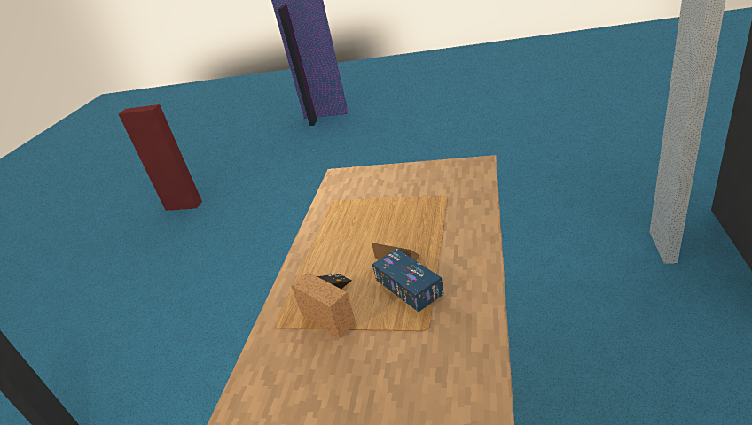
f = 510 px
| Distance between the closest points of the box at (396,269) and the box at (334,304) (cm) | 12 cm |
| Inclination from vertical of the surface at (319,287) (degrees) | 90° |
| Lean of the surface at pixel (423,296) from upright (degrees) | 1° |
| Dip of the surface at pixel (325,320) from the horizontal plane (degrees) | 90° |
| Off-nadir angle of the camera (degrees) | 57° |
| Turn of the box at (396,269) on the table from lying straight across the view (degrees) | 53° |
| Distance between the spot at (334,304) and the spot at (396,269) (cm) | 18 cm |
